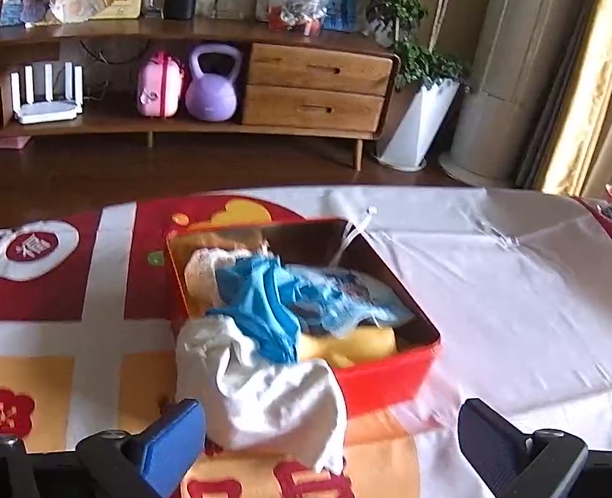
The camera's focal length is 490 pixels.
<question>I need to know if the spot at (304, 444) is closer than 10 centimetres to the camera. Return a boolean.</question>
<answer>False</answer>
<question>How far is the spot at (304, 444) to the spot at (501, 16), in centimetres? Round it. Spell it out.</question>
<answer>One hundred seventy-nine centimetres.</answer>
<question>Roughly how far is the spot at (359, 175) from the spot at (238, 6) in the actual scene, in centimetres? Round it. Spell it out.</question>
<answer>Eighty centimetres.</answer>
